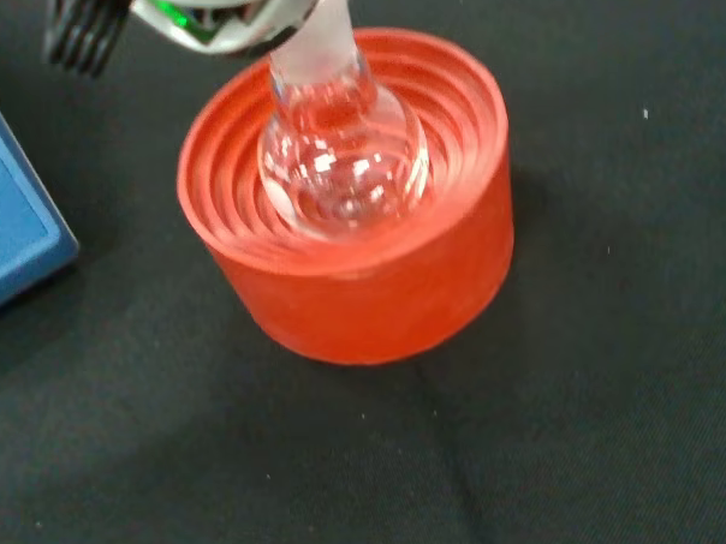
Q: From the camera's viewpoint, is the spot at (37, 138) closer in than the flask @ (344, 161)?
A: no
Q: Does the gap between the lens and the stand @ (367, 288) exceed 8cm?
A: yes
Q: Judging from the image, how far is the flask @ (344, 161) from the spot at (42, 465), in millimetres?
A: 129mm
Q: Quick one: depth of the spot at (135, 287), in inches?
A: 10in
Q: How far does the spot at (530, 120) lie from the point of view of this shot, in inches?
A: 10in
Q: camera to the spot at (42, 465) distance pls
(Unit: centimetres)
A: 22cm
